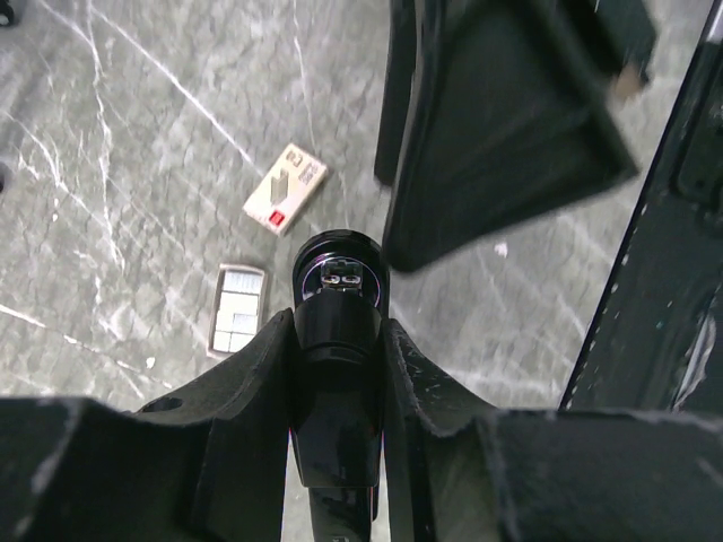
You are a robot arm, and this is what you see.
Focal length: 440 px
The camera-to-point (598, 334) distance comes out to 0.287 metres.
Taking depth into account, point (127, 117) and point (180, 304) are 0.139 metres apart.
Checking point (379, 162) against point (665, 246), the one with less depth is point (379, 162).
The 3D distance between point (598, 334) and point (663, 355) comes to 0.043 metres.
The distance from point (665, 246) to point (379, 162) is 0.216 metres.
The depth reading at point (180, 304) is 0.293 metres.
